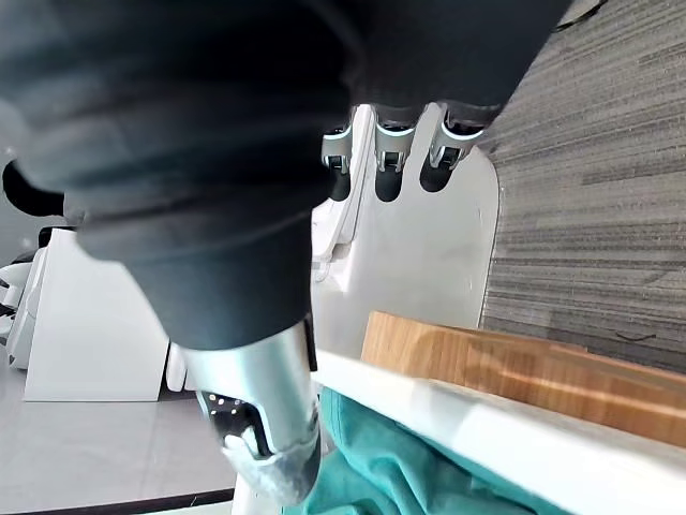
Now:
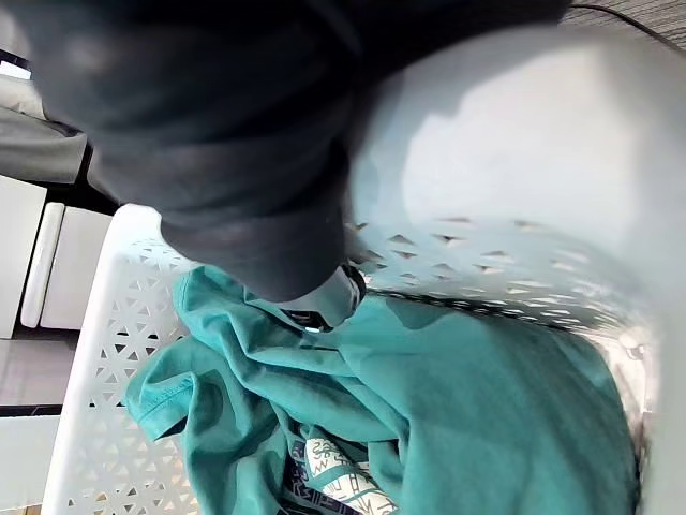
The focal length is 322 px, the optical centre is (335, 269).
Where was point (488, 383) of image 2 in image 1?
out of view
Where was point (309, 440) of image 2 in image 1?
out of view
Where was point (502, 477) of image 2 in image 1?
out of view
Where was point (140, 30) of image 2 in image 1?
on the gripper
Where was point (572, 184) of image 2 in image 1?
out of view
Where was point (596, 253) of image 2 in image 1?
out of view
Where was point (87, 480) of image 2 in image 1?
out of view
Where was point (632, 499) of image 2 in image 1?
out of view
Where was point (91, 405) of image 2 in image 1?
out of view
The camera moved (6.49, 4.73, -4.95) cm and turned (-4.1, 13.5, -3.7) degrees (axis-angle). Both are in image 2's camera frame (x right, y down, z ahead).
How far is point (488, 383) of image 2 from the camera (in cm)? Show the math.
In image 1: out of view, so can't triangulate
Estimated depth: about 11.5 cm
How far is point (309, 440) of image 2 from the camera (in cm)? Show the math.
In image 1: out of view, so can't triangulate
Estimated depth: about 15.4 cm
